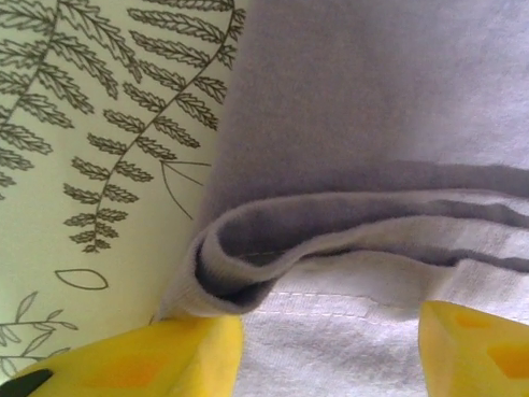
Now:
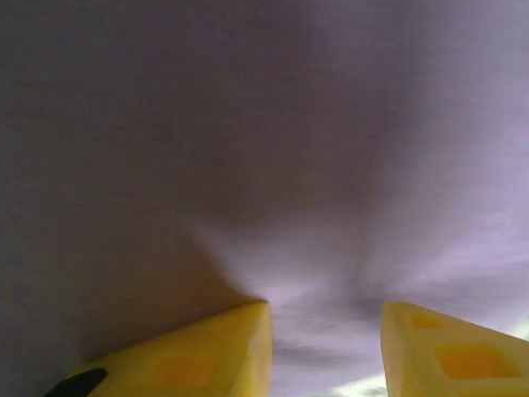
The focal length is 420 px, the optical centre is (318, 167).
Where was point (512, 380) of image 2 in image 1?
on the gripper
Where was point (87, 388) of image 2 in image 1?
on the gripper
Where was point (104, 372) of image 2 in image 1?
on the gripper
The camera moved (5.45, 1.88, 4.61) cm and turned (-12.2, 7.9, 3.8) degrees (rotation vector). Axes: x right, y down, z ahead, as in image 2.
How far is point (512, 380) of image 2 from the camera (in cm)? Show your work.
In image 1: it moves with the camera, so can't triangulate
Depth: about 5.9 cm
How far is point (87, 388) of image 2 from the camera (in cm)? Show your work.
In image 1: it moves with the camera, so can't triangulate
Depth: about 5.9 cm
